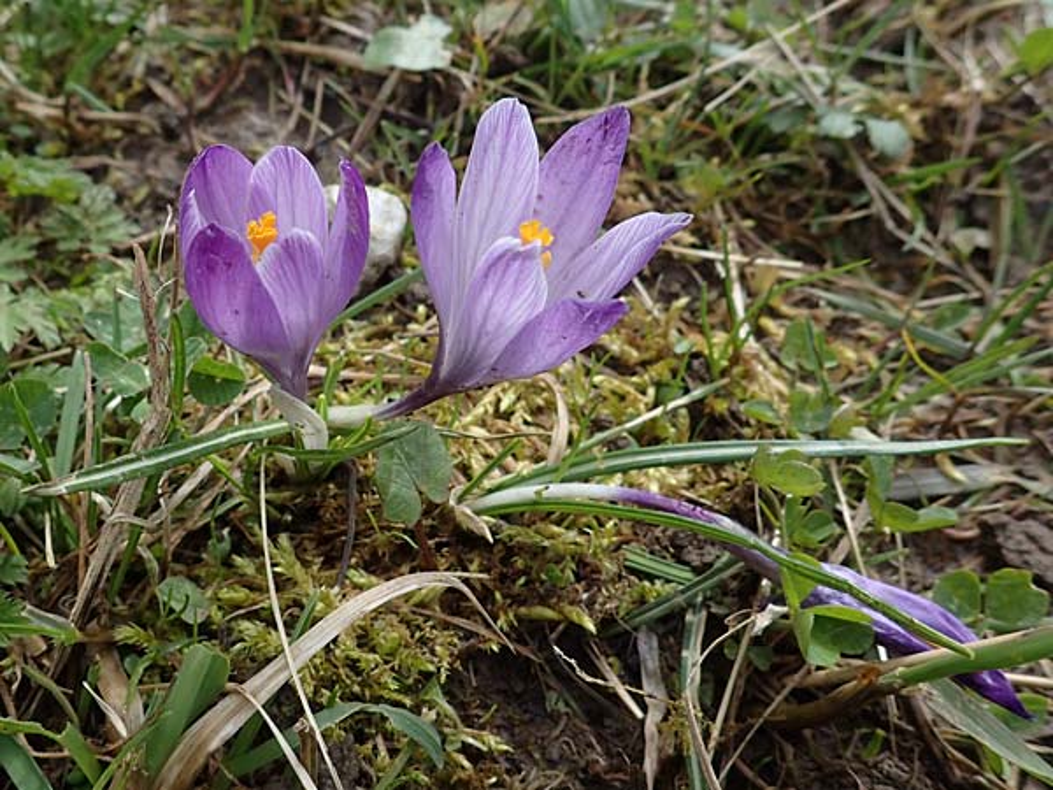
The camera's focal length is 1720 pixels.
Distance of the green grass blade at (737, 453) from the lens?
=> 0.230 m.
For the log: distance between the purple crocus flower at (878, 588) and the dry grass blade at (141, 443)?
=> 0.096 m.
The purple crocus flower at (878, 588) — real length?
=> 0.061 m.
